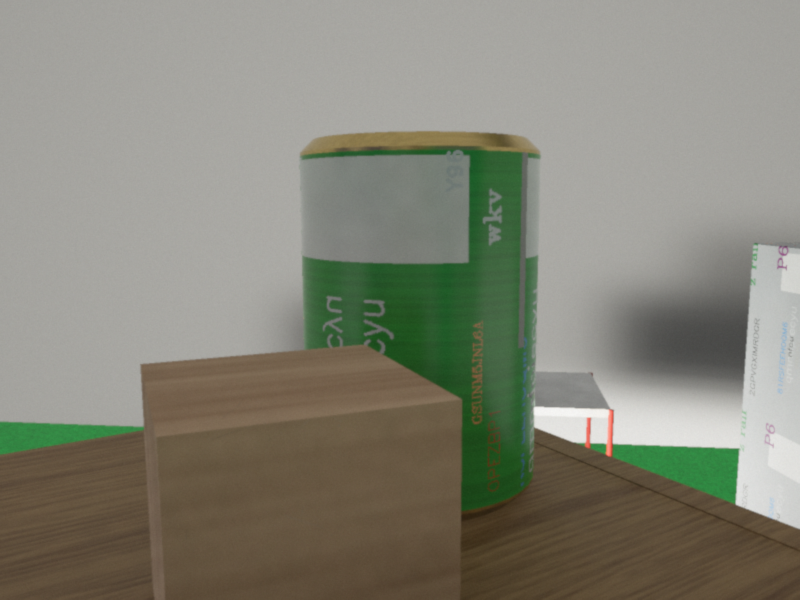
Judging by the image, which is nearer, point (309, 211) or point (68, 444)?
point (309, 211)

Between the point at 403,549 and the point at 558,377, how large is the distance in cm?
120.6

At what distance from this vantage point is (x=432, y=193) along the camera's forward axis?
0.188 meters

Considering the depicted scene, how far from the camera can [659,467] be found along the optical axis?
13.754 feet

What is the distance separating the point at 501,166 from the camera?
0.635ft

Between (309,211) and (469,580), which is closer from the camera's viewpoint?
(469,580)

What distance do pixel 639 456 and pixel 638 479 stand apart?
4450 mm

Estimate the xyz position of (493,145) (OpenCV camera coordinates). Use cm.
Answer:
(2.5, -4.1, 19.2)

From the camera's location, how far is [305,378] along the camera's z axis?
15.2 centimetres

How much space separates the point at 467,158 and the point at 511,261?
0.104 feet

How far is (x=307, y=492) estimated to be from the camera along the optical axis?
12.6 cm

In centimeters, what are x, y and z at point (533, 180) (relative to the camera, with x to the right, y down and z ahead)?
(3.8, -3.4, 20.6)

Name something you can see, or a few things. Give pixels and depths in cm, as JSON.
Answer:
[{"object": "block", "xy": [301, 478], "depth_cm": 12.5}]

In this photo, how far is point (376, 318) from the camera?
0.195 m

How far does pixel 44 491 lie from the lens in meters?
0.229

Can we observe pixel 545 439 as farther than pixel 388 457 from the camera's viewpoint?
Yes

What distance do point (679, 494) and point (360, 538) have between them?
13.3 cm

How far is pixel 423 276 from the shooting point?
191 millimetres
